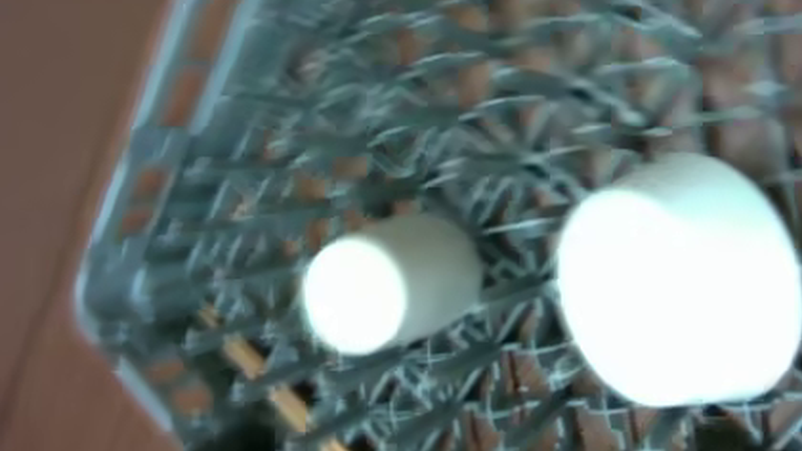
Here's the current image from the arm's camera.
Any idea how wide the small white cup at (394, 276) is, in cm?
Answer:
Around 6.2 centimetres across.
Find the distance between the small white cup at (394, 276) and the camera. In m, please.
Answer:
Somewhere near 0.306 metres.
